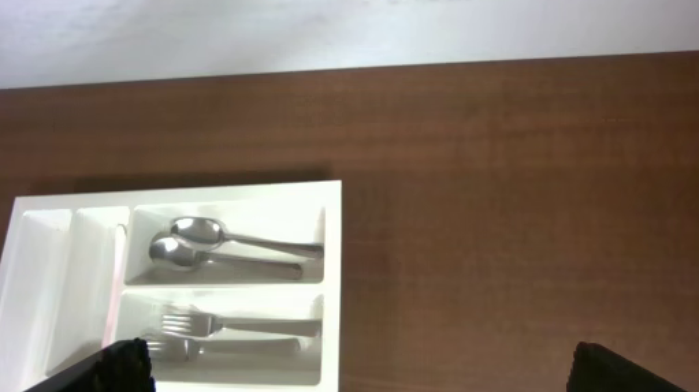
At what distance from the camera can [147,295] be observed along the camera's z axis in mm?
521

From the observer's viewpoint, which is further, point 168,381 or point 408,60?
point 408,60

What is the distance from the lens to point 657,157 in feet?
1.625

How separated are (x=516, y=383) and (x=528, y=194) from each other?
8.10 inches

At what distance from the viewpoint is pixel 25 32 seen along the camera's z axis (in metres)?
0.582

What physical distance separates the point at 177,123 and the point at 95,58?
0.146 m

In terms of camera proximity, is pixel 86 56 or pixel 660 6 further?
pixel 86 56

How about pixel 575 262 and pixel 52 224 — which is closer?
pixel 575 262

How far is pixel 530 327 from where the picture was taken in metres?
0.462

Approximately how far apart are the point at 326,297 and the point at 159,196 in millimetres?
244

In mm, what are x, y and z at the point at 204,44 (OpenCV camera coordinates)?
(-190, -199, 584)

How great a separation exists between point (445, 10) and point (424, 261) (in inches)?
11.23

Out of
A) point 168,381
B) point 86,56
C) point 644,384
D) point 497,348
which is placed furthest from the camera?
point 86,56

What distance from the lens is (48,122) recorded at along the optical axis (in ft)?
2.221

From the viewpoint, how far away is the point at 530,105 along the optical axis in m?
0.543

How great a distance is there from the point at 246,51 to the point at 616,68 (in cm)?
46.7

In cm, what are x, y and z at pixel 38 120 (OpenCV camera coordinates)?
(-47.6, -11.5, 68.1)

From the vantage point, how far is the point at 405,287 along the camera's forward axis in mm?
499

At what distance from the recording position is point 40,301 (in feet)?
1.873

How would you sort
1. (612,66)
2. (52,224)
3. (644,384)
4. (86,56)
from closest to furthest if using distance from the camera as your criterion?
1. (644,384)
2. (612,66)
3. (52,224)
4. (86,56)

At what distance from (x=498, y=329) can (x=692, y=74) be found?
384 millimetres

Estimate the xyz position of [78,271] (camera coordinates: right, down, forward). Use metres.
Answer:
(-0.335, 0.093, 0.548)

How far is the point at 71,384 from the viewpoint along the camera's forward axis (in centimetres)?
7.2
